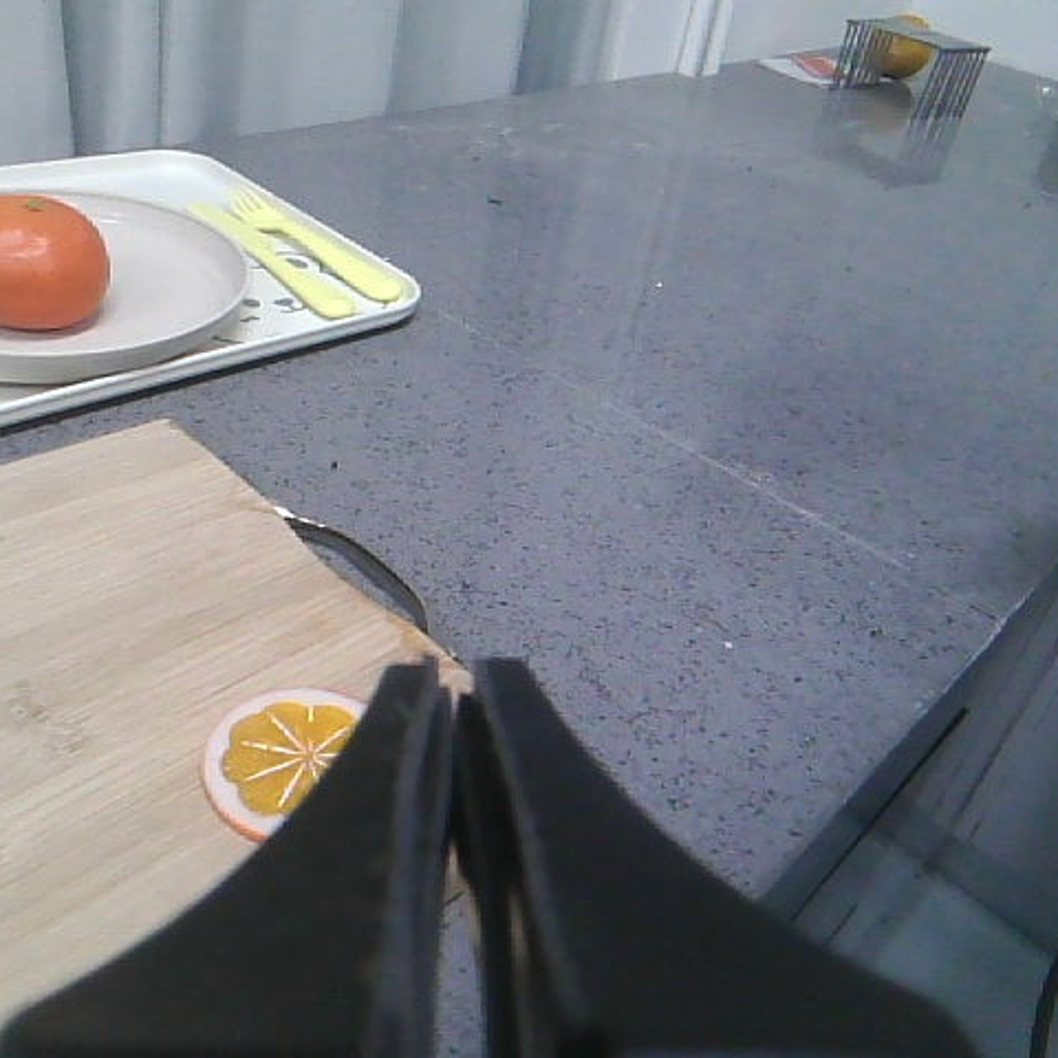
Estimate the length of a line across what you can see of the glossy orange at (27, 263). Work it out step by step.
Actual span ~ 6.3 cm
Edge pixels: (27, 195), (27, 329)
Span in the image = 329 - 195 = 134 px
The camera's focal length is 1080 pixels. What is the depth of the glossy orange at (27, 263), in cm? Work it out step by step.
Depth = focal length * actual span / span in the image = 1080 * 6.3 / 134 = 50.8 cm
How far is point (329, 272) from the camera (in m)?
0.635
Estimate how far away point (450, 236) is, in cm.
72.5
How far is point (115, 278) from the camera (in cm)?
59.3
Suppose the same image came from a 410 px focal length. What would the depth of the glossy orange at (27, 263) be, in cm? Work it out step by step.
Depth = focal length * actual span / span in the image = 410 * 6.3 / 134 = 19.3 cm
